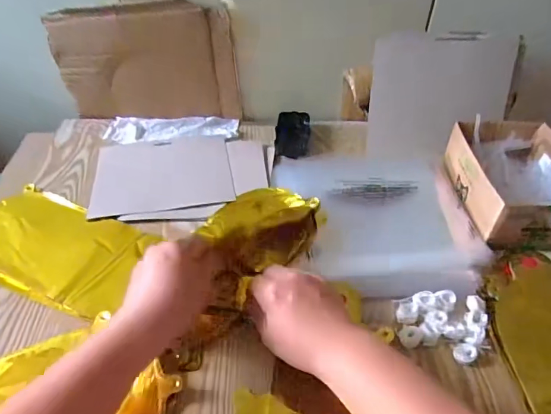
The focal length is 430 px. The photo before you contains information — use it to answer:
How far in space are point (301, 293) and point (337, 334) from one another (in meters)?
0.05

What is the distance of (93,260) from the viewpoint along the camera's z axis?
49.2 centimetres

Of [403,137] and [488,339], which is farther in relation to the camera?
[403,137]

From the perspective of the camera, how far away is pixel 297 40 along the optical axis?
0.71 meters

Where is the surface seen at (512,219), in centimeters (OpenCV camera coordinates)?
(26.7, 1.4, 49.1)

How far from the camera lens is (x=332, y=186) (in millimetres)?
583

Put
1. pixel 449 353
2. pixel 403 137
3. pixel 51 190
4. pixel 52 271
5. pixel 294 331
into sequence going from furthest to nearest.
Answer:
pixel 403 137 > pixel 51 190 > pixel 52 271 > pixel 449 353 > pixel 294 331

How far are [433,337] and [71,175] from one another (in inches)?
20.34

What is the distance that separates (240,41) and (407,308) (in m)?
0.48

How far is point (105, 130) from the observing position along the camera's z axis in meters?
0.69

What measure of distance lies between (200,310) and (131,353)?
0.327ft

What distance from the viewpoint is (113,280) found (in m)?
0.47

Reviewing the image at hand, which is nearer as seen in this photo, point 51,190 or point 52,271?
point 52,271

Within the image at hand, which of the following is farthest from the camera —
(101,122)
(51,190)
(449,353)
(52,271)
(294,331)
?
(101,122)

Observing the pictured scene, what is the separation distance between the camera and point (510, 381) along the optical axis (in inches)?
15.54

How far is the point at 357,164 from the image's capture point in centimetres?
62.9

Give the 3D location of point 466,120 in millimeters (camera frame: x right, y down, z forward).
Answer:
(279, -127, 632)

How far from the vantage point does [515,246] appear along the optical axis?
1.612 feet

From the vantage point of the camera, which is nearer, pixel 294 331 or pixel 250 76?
pixel 294 331

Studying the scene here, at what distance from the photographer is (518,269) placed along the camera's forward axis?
47.6cm

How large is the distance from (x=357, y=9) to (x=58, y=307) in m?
0.61

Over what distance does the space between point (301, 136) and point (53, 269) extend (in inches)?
15.61

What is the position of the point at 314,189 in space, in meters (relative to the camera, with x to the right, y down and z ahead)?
(0.052, -0.024, 0.579)
